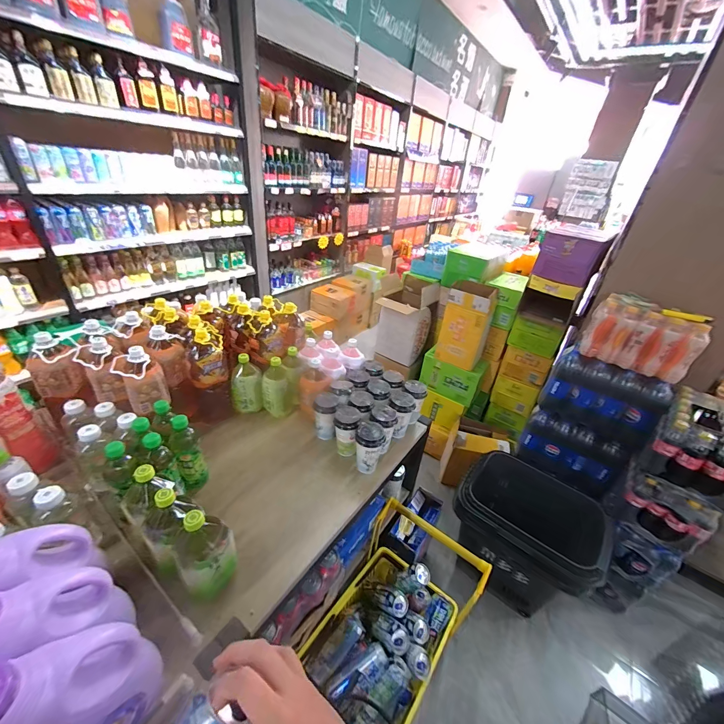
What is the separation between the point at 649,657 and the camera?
125.5cm

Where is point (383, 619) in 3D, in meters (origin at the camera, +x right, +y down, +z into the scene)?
(0.060, 0.720, 0.894)

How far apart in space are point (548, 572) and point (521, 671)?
0.401 metres

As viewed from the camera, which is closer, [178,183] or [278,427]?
[278,427]

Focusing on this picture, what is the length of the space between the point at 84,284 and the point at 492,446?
2.464m

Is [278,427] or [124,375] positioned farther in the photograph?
[278,427]

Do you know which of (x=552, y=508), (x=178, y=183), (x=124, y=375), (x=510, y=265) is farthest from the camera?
(x=510, y=265)

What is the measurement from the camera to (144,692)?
0.467 m

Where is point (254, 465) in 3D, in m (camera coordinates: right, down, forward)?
(-0.305, 0.293, 0.905)

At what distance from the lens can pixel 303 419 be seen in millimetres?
1084

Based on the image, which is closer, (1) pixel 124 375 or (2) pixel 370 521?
(1) pixel 124 375

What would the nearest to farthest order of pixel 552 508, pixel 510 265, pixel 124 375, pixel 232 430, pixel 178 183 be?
pixel 124 375, pixel 232 430, pixel 552 508, pixel 178 183, pixel 510 265

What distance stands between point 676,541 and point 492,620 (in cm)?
74.5

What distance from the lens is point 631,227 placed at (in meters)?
1.416

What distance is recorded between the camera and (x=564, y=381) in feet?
4.706

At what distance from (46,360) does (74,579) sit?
0.591m

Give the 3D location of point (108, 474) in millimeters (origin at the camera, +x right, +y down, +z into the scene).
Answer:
(-529, 234, 667)

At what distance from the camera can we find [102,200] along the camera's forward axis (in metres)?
1.770

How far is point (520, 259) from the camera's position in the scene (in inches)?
87.92

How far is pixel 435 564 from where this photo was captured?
1.612 meters

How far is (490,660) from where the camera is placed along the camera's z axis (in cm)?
125.8

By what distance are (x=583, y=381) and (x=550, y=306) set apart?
42.8 centimetres

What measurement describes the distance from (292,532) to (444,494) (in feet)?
4.678
